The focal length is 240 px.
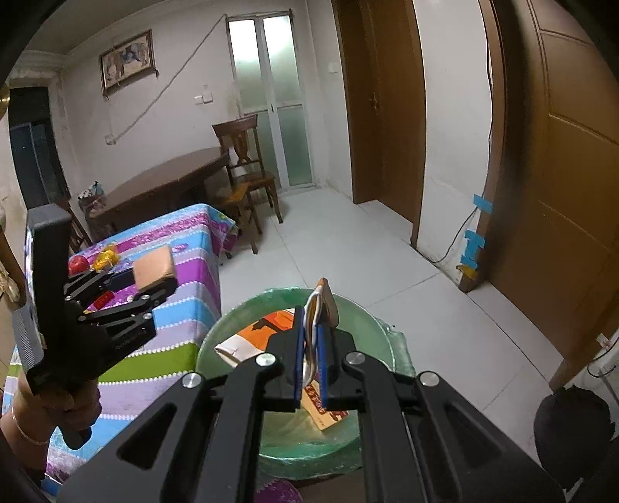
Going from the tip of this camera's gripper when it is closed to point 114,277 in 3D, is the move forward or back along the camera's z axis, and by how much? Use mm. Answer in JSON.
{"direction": "forward", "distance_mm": 40}

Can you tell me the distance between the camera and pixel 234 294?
1.388m

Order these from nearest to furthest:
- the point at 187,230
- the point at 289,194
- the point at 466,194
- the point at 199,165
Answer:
the point at 187,230, the point at 466,194, the point at 199,165, the point at 289,194

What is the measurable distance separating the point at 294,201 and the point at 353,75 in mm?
1364

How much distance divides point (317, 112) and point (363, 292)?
1.916 m

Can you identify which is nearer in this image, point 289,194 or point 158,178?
point 158,178

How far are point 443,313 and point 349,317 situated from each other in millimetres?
990

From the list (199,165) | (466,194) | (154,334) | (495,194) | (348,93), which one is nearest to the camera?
(154,334)

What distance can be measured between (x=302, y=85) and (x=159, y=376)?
255.2 cm

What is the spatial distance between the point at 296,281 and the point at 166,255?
1.228 metres

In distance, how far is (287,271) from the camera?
1.493 m

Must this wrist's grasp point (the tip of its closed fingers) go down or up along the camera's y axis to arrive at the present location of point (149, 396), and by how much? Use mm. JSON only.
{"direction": "down", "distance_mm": 140}

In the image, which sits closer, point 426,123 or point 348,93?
point 426,123

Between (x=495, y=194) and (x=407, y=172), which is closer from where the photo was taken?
(x=495, y=194)

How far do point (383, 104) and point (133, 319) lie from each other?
1.988m

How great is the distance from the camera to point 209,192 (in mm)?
2050

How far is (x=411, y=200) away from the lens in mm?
1674

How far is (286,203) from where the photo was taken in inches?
92.60

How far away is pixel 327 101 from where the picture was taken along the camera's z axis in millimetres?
1950

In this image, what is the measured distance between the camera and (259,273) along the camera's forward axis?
1.512 meters

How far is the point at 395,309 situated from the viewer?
114.3 cm

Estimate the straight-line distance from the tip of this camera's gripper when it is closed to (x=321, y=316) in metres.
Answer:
0.016

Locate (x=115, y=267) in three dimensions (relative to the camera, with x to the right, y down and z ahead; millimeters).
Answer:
(-503, 27, 459)

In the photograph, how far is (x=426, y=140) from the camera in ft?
3.540

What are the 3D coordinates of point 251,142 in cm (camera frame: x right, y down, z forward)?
(-57.8, -110.8, 207.2)

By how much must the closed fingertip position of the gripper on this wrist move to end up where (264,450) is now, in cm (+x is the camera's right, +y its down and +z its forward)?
(-4.7, 15.4, 4.3)

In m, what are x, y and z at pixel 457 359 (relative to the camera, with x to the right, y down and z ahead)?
(0.659, 0.461, 0.846)
